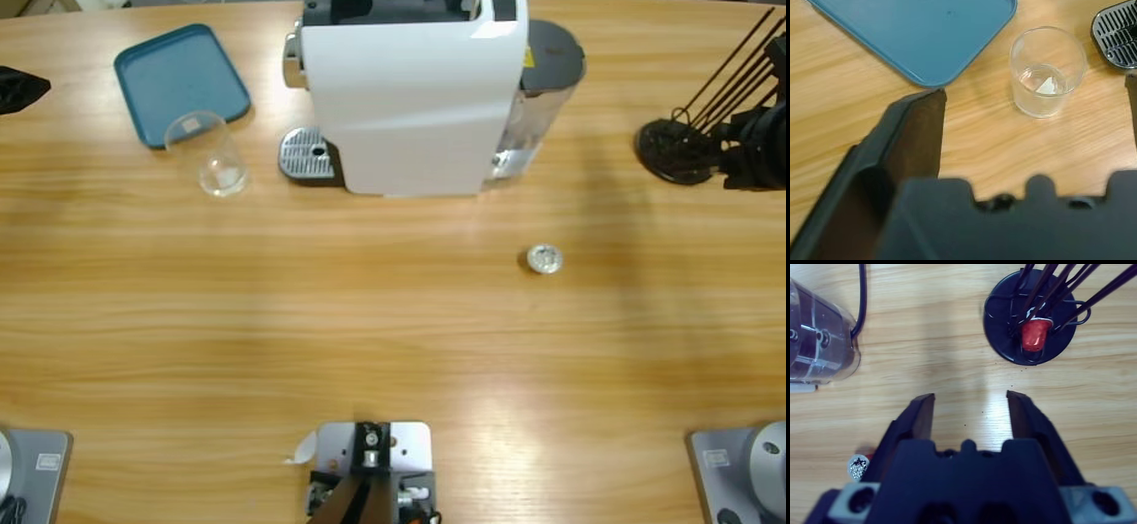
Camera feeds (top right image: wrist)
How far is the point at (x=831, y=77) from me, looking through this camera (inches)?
15.2 in
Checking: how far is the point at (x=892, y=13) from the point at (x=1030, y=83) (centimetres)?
18.9 cm
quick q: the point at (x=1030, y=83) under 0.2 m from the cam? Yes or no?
no
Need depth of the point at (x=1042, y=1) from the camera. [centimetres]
37.3 cm
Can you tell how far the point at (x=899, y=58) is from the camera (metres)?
0.380 m
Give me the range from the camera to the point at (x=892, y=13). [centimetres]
39.6 cm
